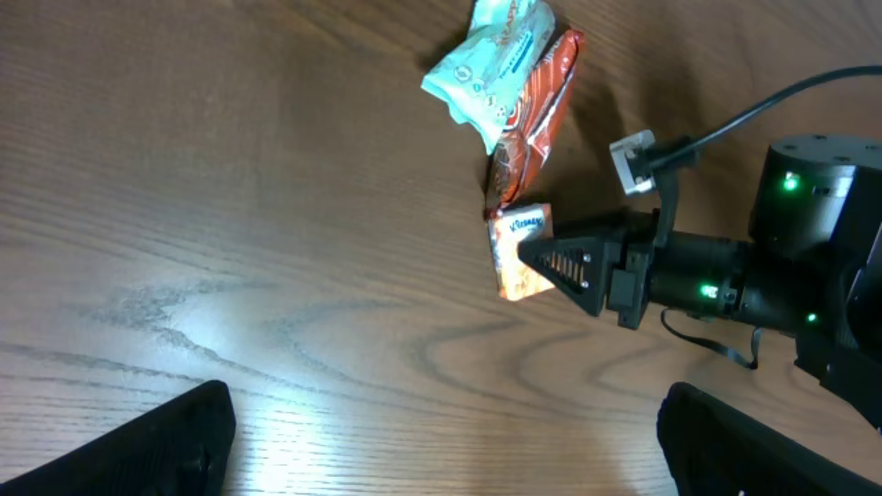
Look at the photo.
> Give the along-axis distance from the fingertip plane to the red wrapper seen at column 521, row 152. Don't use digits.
Eleven inches
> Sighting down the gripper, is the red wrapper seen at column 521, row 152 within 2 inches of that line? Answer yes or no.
No
